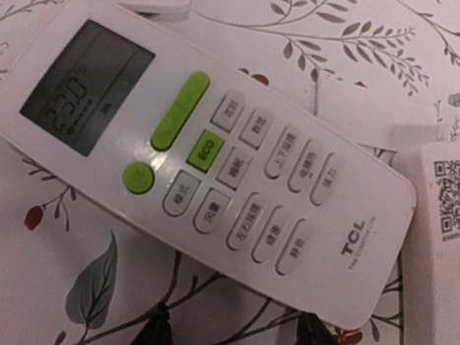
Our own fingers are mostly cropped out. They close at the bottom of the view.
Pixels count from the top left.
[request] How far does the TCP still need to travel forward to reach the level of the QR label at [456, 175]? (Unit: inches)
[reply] About 1.2 inches, forward only.
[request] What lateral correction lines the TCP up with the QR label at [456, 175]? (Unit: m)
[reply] From here, 0.081 meters to the right.
